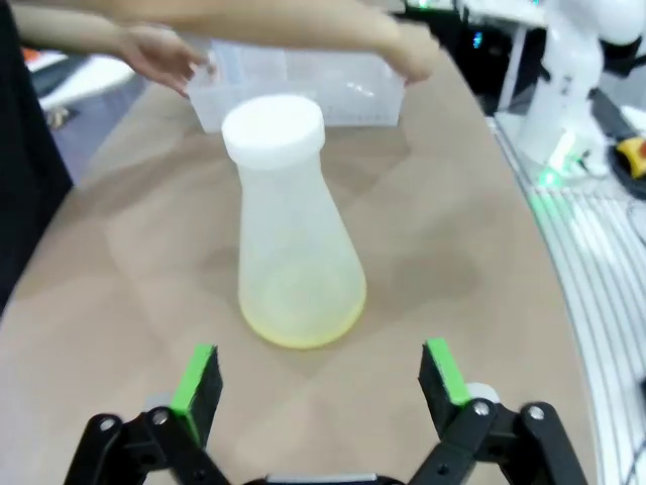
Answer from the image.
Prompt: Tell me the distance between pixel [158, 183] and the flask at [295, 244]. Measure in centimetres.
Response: ~29.4 cm

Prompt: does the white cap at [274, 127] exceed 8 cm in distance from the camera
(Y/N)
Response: Y.

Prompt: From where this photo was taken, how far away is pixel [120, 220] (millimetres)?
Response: The depth is 385 mm.

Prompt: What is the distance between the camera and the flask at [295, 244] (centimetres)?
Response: That's 21.0 cm.

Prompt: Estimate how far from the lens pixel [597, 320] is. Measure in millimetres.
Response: Its depth is about 412 mm.

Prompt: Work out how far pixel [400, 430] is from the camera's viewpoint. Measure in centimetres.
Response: I'd say 23.2 cm.

